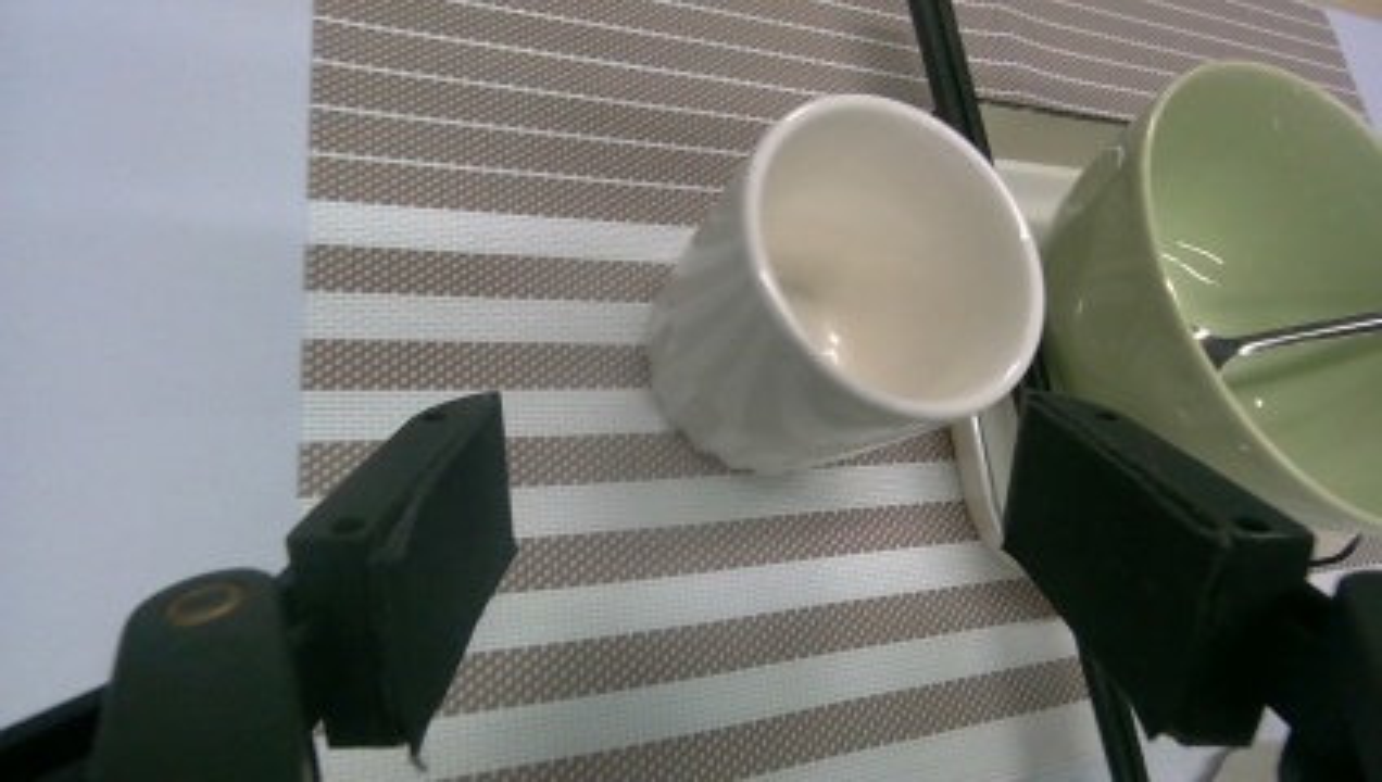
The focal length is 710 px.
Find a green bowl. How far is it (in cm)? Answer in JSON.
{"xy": [1240, 278], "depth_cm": 22.3}
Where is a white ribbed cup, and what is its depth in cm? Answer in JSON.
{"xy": [849, 278], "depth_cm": 17.5}
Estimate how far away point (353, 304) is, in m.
0.156
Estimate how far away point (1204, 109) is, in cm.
18.8
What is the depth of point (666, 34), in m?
0.207
